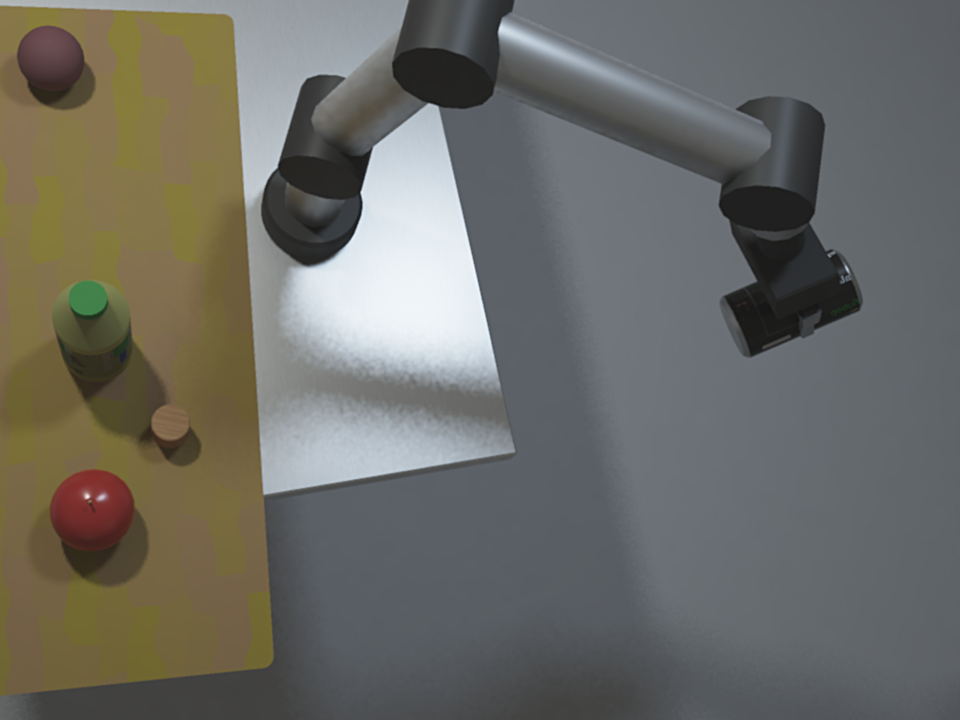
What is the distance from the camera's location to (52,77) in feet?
3.653

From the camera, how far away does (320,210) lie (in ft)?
3.637

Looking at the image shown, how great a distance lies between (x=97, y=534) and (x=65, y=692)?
0.883m

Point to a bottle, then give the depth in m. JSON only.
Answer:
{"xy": [93, 330], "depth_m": 0.981}

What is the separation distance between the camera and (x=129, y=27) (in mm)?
1194

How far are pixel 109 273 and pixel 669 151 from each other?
1.785 ft

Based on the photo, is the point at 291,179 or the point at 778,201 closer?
the point at 778,201

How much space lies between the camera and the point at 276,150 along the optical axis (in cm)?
119.6

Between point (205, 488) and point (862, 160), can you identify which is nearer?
point (205, 488)

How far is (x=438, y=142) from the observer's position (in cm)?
124.4

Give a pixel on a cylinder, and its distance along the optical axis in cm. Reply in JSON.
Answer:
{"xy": [170, 426], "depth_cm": 105.9}

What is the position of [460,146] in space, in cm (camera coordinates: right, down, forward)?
(-3.6, -39.2, 217.6)

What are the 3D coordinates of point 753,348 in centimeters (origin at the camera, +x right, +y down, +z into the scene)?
(26.2, -1.1, 113.7)

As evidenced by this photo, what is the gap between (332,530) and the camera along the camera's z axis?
1.918 m

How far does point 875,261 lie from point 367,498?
1117mm

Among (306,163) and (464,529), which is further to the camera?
(464,529)

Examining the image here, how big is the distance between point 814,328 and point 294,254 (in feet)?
1.671

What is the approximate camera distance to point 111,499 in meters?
1.000

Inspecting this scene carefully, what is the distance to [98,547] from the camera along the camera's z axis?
1.007 metres
